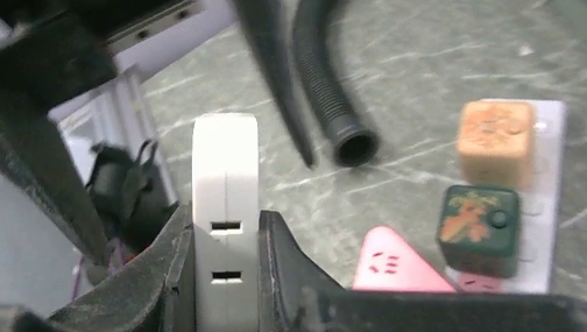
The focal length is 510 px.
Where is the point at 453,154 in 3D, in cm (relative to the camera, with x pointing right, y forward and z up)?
(16.5, 53.8, 1.2)

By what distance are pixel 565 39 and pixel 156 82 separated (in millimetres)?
548

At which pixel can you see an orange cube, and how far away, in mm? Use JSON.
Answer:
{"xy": [496, 139], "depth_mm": 432}

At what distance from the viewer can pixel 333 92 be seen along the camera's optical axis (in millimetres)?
585

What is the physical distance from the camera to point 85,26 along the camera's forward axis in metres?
0.19

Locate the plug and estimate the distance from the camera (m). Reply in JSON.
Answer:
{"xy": [227, 211], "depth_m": 0.124}

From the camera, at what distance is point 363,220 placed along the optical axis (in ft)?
1.76

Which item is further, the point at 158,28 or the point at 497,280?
the point at 497,280

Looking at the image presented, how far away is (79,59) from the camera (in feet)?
0.67

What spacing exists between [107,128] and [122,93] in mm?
65

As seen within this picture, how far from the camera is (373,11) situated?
681mm

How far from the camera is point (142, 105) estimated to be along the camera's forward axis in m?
0.75

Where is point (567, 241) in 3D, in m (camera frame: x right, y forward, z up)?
(0.239, 0.461, -0.066)

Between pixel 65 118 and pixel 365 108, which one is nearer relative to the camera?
pixel 365 108

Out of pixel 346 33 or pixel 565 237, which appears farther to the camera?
pixel 346 33

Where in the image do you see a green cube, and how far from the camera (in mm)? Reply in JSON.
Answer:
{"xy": [478, 217], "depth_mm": 407}

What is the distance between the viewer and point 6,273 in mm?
683

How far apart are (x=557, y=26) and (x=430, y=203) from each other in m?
0.25

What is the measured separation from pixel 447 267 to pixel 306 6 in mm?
380

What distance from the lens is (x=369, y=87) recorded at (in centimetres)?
62.0
